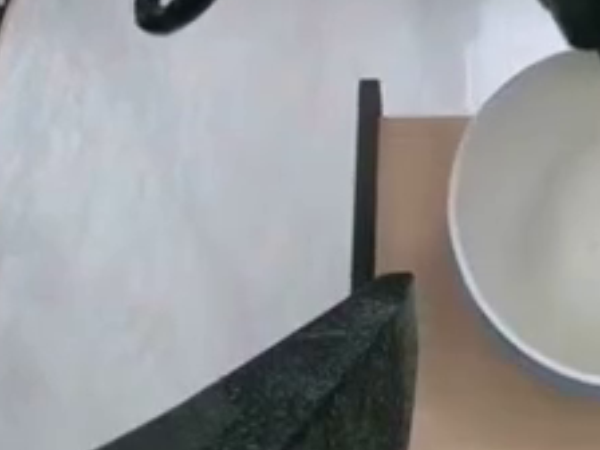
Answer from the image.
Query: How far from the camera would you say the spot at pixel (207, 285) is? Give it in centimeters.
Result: 65.0 centimeters, roughly.
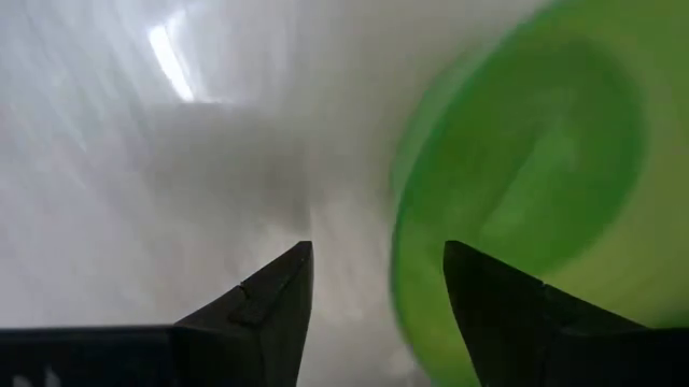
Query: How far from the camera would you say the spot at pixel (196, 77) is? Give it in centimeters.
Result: 11.2 centimeters, roughly.
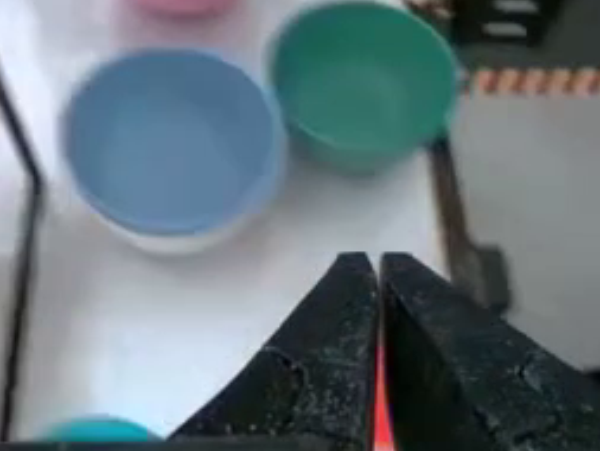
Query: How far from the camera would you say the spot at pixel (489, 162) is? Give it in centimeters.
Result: 184.9 centimeters, roughly.
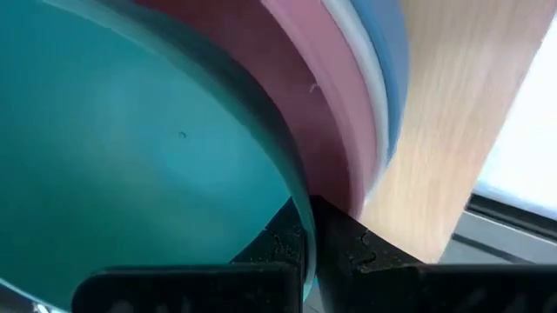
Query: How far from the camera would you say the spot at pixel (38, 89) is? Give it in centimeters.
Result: 11.8 centimeters, roughly.
